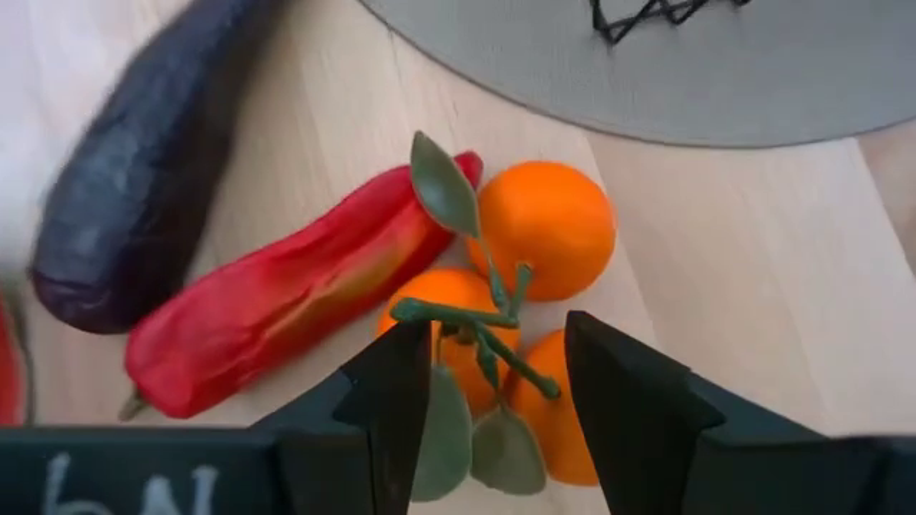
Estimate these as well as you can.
Question: Sweeping sideways from the photo's centre, which direction gets you to the edge without ever passing the purple eggplant, left or right?
Answer: right

Question: When the wrist drifts left in the image from above the purple eggplant, is it going away from or toward the red chili located at (x=274, y=306)?
Answer: away from

Question: Would the red chili located at (x=274, y=306) mostly fit inside a crop of the image's left half?
Answer: yes

